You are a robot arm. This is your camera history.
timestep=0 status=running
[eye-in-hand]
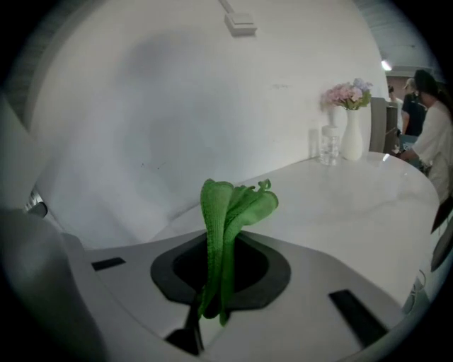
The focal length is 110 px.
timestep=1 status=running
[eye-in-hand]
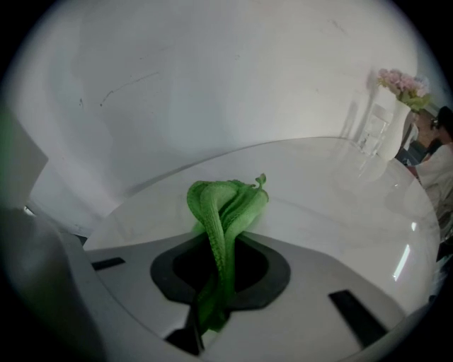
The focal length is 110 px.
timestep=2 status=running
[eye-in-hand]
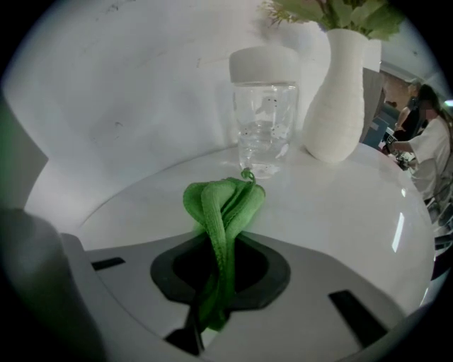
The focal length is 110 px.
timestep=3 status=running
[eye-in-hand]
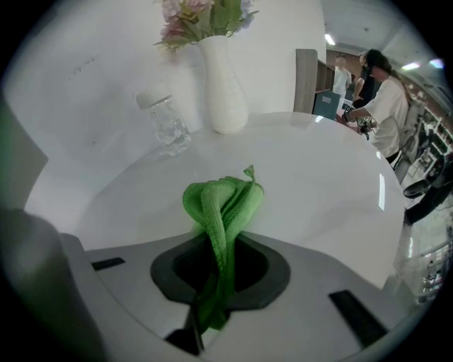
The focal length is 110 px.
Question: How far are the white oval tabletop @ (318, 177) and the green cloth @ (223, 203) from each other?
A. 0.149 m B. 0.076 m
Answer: A. 0.149 m

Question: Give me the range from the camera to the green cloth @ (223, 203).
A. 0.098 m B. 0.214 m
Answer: A. 0.098 m

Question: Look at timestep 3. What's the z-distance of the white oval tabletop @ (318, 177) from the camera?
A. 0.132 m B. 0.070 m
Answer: A. 0.132 m

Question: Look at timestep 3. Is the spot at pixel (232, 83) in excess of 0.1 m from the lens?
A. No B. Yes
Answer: B. Yes

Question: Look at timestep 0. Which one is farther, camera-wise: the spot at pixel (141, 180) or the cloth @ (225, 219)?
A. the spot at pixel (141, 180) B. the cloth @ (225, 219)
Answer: A. the spot at pixel (141, 180)

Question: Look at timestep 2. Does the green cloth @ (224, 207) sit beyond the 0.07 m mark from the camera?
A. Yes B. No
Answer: A. Yes

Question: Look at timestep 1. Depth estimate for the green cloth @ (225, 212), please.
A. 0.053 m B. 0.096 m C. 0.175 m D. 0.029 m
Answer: B. 0.096 m

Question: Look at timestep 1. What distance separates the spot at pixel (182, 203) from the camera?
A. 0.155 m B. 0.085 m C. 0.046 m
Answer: A. 0.155 m

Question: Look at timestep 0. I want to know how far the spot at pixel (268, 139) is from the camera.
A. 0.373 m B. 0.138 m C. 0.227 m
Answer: A. 0.373 m

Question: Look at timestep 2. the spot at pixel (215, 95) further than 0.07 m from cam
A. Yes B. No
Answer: A. Yes

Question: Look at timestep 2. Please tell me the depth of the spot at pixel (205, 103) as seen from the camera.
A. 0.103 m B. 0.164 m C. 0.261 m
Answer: B. 0.164 m

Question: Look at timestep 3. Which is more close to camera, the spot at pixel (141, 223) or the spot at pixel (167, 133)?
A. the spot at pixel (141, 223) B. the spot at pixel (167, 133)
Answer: A. the spot at pixel (141, 223)

